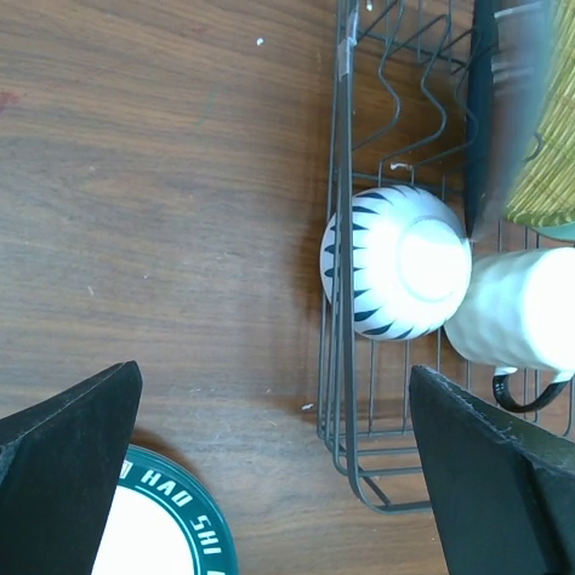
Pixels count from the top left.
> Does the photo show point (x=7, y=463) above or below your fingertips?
Below
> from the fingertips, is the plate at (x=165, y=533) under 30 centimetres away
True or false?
True
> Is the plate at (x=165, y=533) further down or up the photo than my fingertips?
Down
